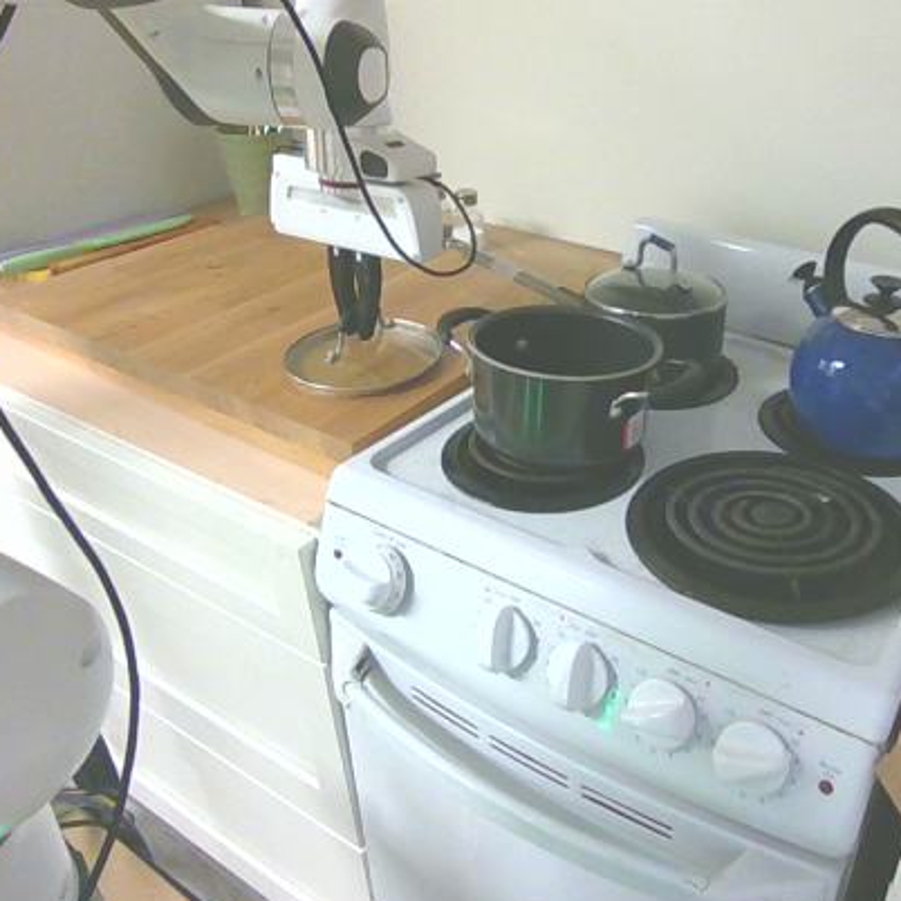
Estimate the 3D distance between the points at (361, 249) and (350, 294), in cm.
6.6
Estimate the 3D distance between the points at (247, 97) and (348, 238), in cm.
18.5
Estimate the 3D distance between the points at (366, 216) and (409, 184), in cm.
6.0
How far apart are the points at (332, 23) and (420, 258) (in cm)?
22.2
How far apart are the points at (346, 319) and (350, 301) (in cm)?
2.0
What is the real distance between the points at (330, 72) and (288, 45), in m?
0.039
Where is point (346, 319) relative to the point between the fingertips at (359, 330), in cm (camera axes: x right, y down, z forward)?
-1.1, -1.1, -1.2
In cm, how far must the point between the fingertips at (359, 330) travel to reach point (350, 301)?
3.3
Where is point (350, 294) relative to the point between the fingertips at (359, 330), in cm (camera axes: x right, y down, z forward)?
-0.5, -3.6, -1.7
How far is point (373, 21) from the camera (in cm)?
79.2
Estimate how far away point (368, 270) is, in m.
0.894
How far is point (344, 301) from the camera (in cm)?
92.6
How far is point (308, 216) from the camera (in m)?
0.899
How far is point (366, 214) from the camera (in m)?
0.861
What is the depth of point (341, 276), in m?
0.915
